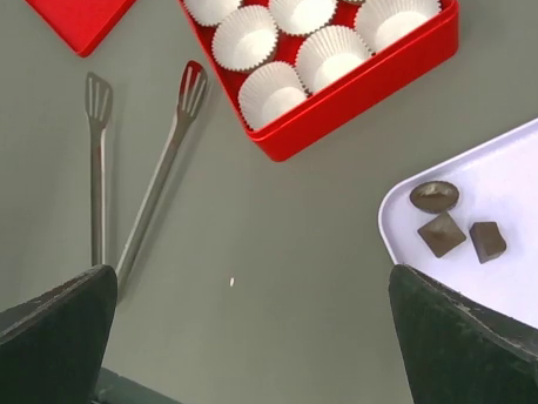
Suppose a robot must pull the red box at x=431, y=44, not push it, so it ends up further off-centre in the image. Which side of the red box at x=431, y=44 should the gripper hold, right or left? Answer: right
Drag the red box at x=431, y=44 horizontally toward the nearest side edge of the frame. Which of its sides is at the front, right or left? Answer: right
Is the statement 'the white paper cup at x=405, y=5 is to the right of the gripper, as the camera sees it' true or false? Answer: true
